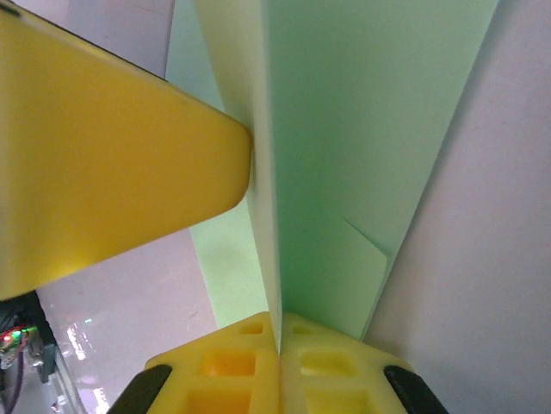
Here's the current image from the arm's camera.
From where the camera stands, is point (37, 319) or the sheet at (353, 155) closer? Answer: sheet at (353, 155)
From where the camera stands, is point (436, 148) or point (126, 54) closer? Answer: point (436, 148)
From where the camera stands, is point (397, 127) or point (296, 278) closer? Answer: point (397, 127)
